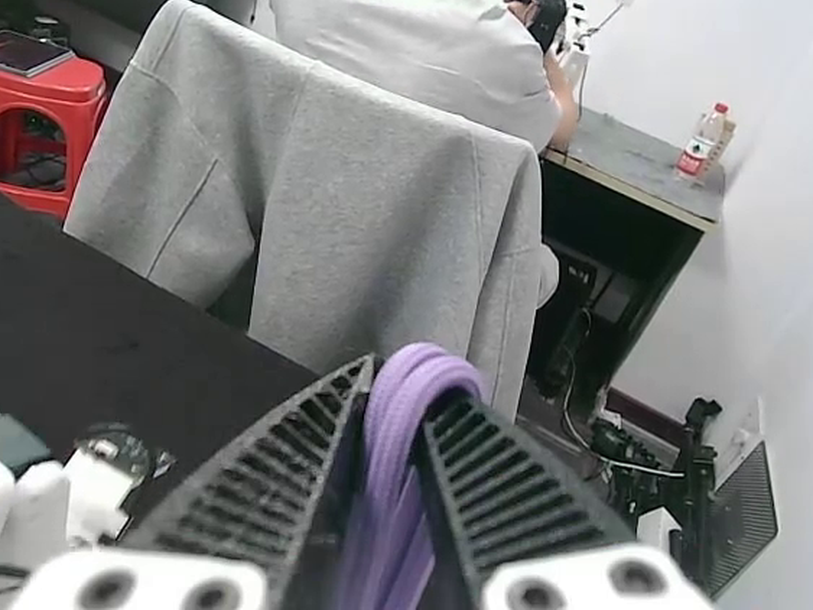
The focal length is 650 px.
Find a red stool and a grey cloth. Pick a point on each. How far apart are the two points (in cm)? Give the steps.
Red stool: pixel (68, 93), depth ≈ 160.0 cm
Grey cloth: pixel (396, 211), depth ≈ 76.8 cm
Difference in the image plane ≈ 90.8 cm
Depth difference = 160.0 - 76.8 = 83.2 cm
Total distance = sqrt(difference in the image plane^2 + depth difference^2) = sqrt(90.8^2 + 83.2^2) = 123.2 cm
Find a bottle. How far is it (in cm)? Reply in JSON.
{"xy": [709, 129], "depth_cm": 183.1}
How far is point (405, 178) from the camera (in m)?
0.75
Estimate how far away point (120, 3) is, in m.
2.30
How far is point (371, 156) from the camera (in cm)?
74.2
